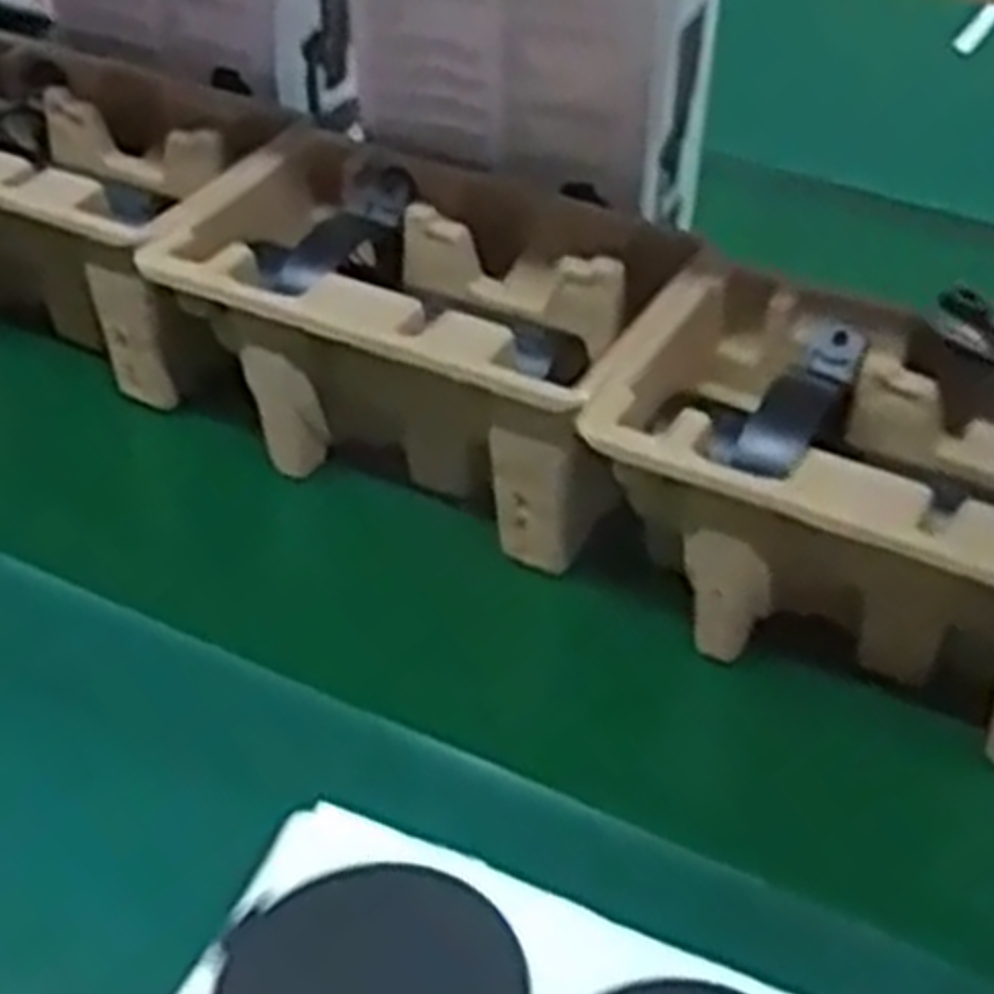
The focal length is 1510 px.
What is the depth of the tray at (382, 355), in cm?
70.3
